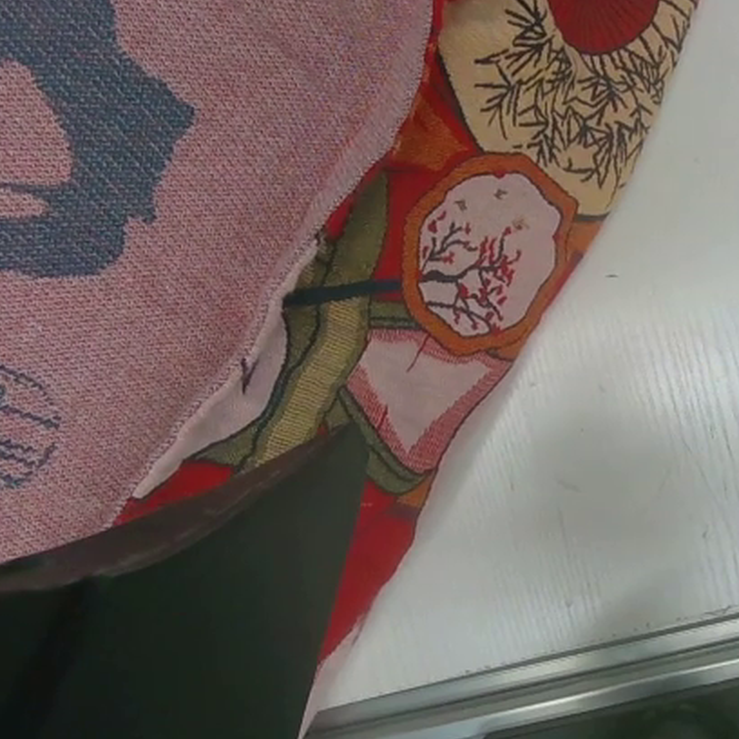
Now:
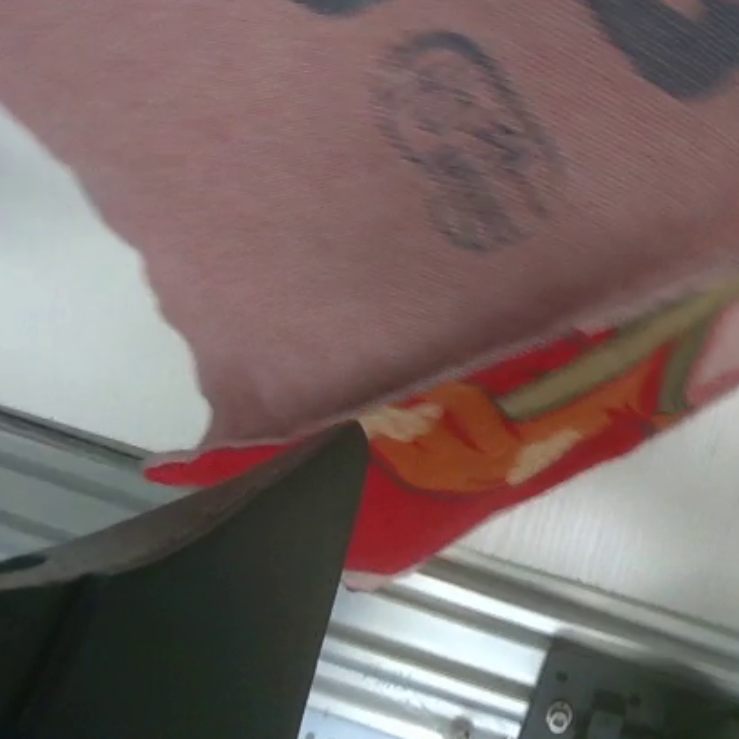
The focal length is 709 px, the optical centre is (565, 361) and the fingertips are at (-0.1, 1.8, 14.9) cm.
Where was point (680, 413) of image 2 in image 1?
[424, 481]
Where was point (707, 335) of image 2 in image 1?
[360, 412]
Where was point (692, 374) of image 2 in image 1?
[392, 446]
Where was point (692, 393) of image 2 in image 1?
[414, 461]
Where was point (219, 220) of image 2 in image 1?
out of view
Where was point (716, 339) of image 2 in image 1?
[375, 409]
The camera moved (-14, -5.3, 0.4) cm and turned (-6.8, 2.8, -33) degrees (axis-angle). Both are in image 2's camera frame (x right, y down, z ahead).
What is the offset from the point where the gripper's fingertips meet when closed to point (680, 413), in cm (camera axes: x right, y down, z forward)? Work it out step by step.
Same point in image 1: (424, 481)
Lens distortion: small
With the camera's turn undone = (424, 481) rotated by (6.8, -2.8, 33) degrees = (371, 295)
Shift in x = 371 - 680 = -309 px
Pixels from centre = 371 - 565 = -194 px
Depth = (focal length · move right - pixels from centre · move ahead) / shift = (709 · (-14) - (-194) · 0.4) / (-309) = (-9926 - (-77.6)) / (-309) = -9848.4 / (-309) = 31.9 cm
Right of the camera = (x - centre x) · depth / focal length = (680 - 565) · 31.9 / 709 = 5.2 cm
Down from the camera = (y - centre y) · depth / focal length = (413 - 361) · 31.9 / 709 = 2.3 cm
Offset = (right, down, depth) - fingertips = (5.2, 2.3, 31.9) - (-0.1, 1.8, 14.9) = (5.3, 0.5, 17.0) cm
Between the fingers? no
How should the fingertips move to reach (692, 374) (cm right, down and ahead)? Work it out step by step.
Same point in image 1: (392, 446)
Lens distortion: small
With the camera's turn undone = (392, 446) rotated by (6.8, -2.8, 33) degrees = (361, 247)
Shift in x = 361 - 692 = -331 px
Pixels from centre = 361 - 565 = -204 px
Depth = (focal length · move right - pixels from centre · move ahead) / shift = (709 · (-14) - (-204) · 0.4) / (-331) = (-9926 - (-81.6)) / (-331) = -9844.4 / (-331) = 29.7 cm
Right of the camera = (x - centre x) · depth / focal length = (692 - 565) · 29.7 / 709 = 5.3 cm
Down from the camera = (y - centre y) · depth / focal length = (374 - 361) · 29.7 / 709 = 0.5 cm
Offset = (right, down, depth) - fingertips = (5.3, 0.5, 29.7) - (-0.1, 1.8, 14.9) = (5.4, -1.3, 14.8) cm
Between the fingers? no
